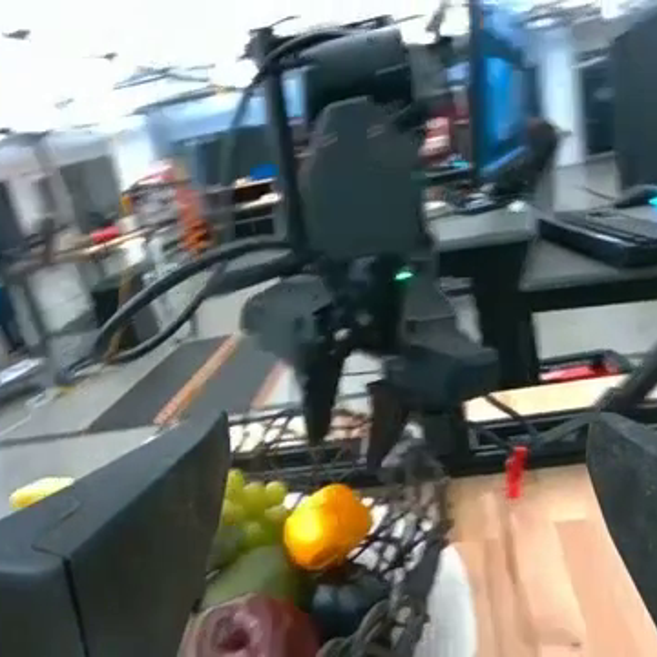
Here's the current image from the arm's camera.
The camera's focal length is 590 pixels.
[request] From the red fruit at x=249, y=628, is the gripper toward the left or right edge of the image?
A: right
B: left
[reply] A: right
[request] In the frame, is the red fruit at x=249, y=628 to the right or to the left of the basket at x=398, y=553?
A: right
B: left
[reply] B: left
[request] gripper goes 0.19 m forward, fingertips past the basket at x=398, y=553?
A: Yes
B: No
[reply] B: No
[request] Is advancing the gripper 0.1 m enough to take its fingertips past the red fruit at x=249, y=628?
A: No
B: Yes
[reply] A: No
